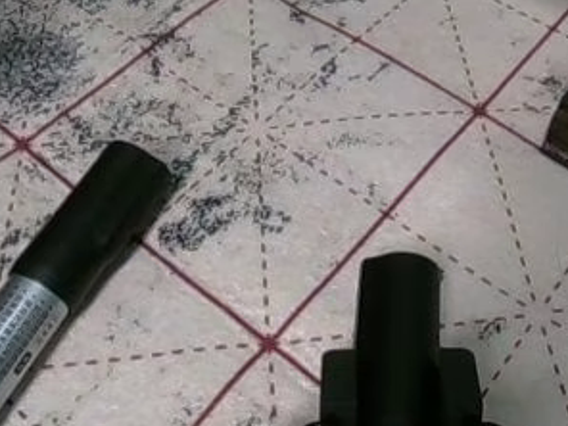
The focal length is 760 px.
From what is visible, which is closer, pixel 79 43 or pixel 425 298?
pixel 425 298

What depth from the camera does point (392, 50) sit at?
250 mm

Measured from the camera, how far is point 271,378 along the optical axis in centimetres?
19.1

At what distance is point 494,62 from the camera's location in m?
0.245

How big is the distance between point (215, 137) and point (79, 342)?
0.234 feet

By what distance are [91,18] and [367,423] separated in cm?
17.8

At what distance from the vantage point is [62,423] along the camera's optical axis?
0.619 feet

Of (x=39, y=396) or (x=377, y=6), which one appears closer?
(x=39, y=396)

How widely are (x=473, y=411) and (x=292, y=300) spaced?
0.068m

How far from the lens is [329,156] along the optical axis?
0.227m

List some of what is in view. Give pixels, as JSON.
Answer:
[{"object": "silver water-based marker", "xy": [403, 411]}]

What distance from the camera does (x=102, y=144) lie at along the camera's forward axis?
0.233 metres

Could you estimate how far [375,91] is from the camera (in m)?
0.240

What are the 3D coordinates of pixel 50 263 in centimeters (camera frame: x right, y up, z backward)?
(-5.7, -1.2, -19.4)

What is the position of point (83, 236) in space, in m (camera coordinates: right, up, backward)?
(-0.050, -0.006, -0.199)

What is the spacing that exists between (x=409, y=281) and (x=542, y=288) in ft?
0.188

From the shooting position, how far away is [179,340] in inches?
7.80
